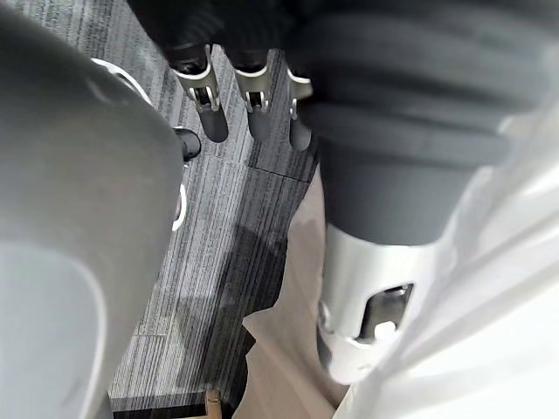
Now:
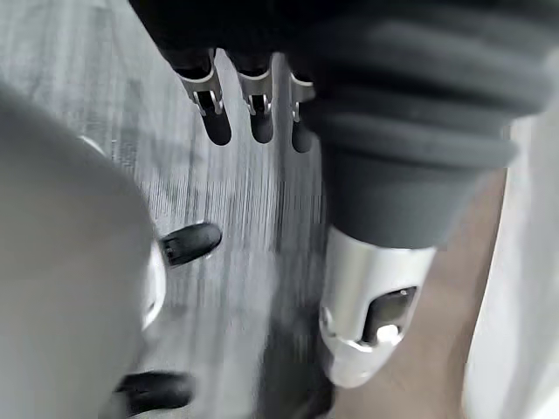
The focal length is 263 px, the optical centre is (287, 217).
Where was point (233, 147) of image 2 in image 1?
hidden
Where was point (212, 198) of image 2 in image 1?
hidden
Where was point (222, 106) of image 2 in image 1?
on the gripper
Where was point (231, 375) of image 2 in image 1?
[192, 263]
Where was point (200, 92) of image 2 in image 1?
on the gripper
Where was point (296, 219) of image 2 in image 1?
[280, 138]
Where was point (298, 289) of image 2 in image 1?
[267, 206]
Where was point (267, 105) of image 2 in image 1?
on the gripper
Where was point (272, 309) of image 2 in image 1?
[238, 218]
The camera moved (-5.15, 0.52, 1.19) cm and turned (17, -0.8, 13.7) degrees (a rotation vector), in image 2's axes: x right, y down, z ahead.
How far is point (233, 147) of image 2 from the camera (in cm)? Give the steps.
In image 1: hidden, so can't triangulate
Depth by eye ≈ 61.4 cm
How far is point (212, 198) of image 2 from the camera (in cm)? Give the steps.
In image 1: hidden, so can't triangulate
Depth by eye ≈ 59.5 cm
